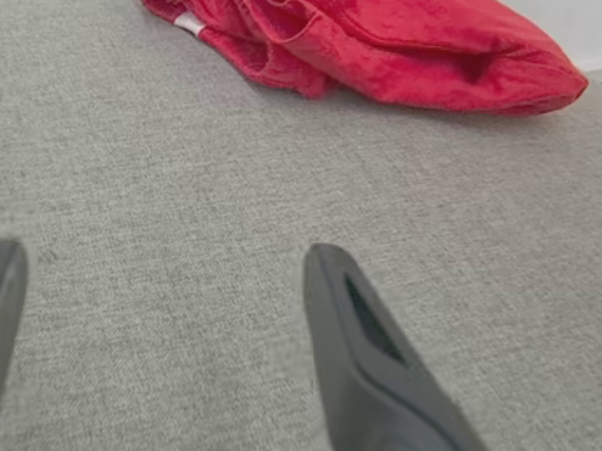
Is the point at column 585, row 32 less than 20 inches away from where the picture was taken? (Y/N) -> N
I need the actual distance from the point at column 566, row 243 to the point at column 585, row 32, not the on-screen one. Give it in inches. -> 31.5
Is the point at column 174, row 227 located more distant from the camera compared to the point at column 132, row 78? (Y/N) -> N
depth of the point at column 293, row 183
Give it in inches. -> 9.6
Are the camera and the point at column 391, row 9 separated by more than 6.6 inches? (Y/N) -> Y
